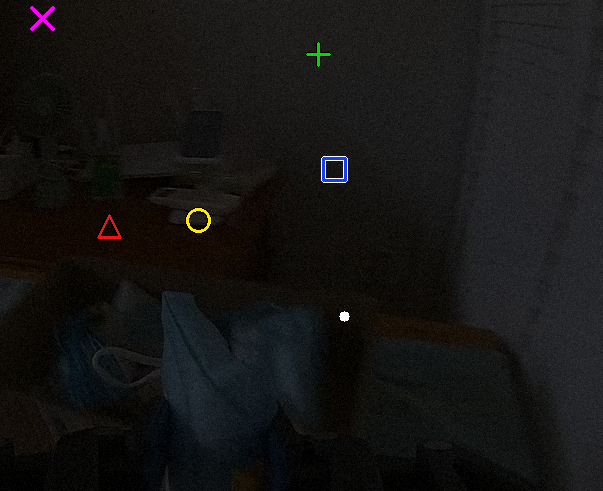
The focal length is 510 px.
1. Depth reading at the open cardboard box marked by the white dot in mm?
328 mm.
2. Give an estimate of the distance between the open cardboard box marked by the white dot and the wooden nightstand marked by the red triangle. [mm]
472 mm.
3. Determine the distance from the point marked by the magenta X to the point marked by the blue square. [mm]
635 mm.
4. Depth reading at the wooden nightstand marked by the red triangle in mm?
688 mm.
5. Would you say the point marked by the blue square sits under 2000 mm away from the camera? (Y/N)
Y.
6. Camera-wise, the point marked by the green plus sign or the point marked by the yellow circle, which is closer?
The point marked by the yellow circle.
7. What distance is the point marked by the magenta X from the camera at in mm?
838 mm.
